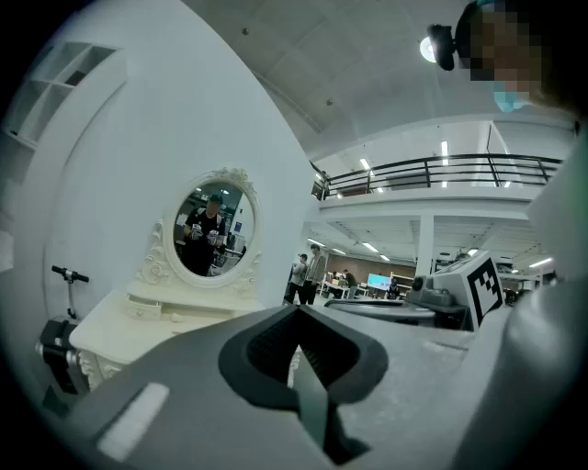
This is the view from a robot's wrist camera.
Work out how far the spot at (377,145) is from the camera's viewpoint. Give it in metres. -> 3.495 metres
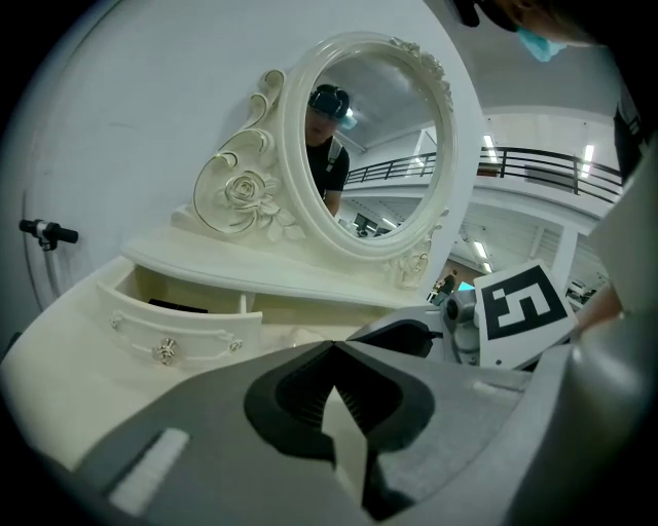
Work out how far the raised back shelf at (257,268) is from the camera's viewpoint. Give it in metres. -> 0.209 metres
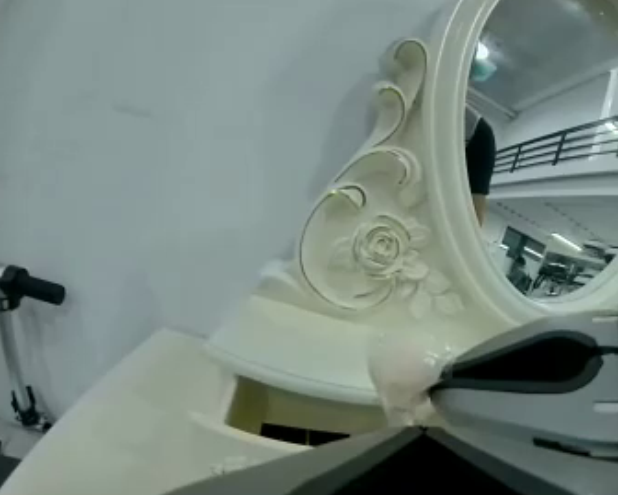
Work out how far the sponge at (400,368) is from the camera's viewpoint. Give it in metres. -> 0.140 metres
